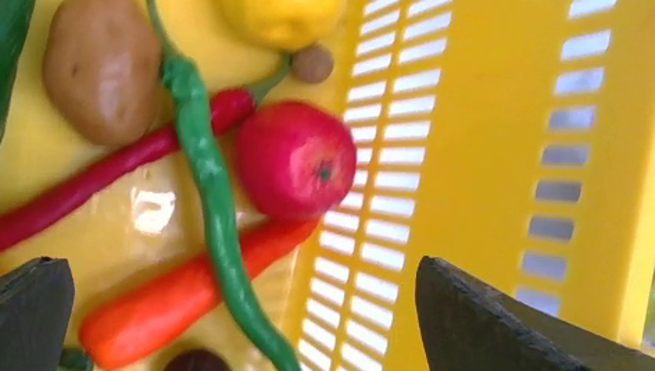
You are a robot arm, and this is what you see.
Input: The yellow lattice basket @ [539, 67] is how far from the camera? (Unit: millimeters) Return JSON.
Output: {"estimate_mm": 292}
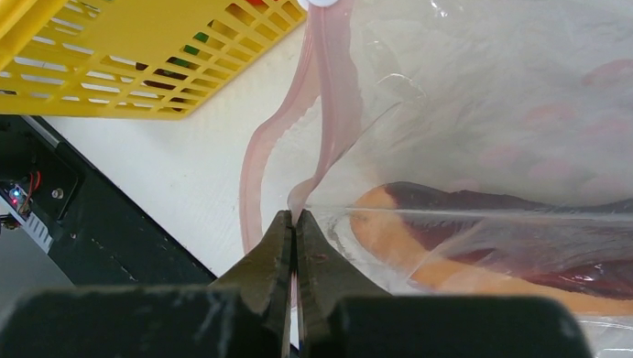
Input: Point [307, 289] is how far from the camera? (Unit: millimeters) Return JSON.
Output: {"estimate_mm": 77}
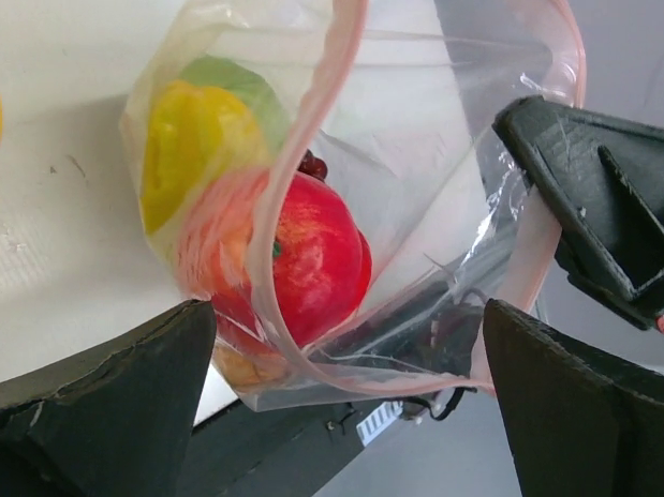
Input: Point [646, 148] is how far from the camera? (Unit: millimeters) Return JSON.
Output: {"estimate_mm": 160}
